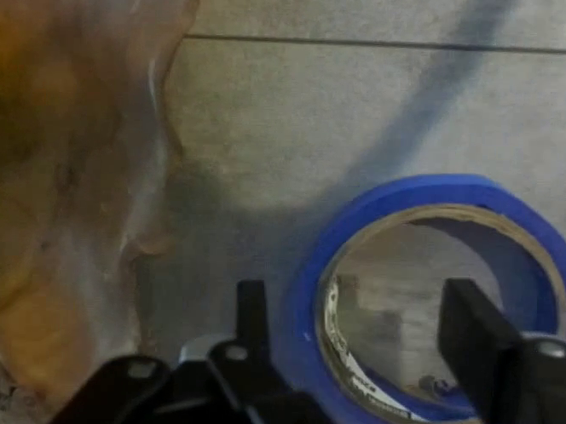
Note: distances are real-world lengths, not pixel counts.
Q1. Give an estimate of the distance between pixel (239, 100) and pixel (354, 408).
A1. About 124 mm

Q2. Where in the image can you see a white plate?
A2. The camera can't see the white plate from here.

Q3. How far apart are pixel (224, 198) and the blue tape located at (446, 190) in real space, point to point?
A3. About 80 mm

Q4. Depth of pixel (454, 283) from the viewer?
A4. About 162 mm

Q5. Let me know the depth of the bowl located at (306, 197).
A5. I can't answer that: there isn't a bowl in the photo.

